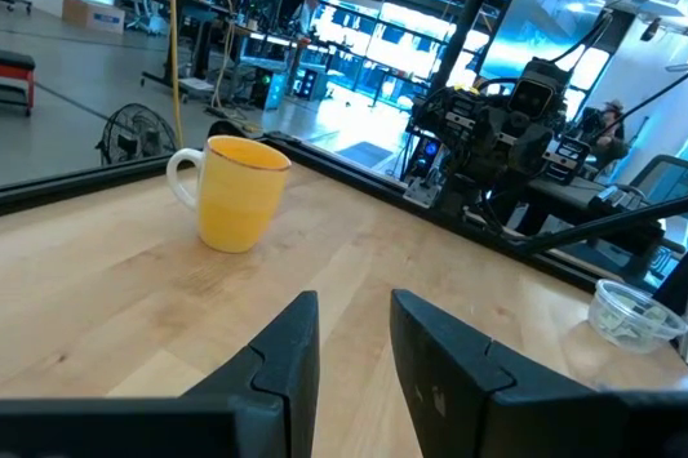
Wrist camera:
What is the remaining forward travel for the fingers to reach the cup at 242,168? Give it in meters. 0.283 m
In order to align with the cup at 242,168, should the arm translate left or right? left
